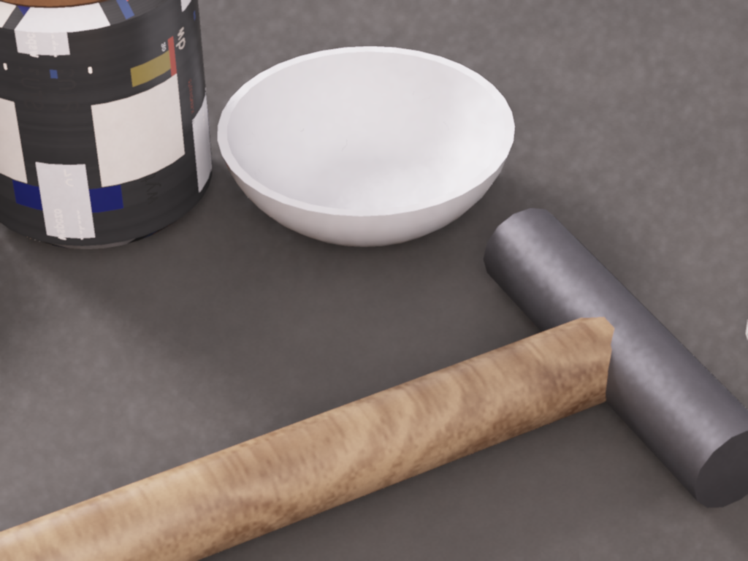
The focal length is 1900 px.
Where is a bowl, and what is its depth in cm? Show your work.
Pixel: (366, 143)
Endpoints: (220, 146), (510, 146)
Apparent size = 510 - 220 = 290 px
Physical size: about 9.1 cm
Depth = focal length * physical size / apparent size = 1900 * 9.1 / 290 = 59.6 cm
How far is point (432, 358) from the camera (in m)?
0.562
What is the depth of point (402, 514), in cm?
51.3
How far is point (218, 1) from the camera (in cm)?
72.2
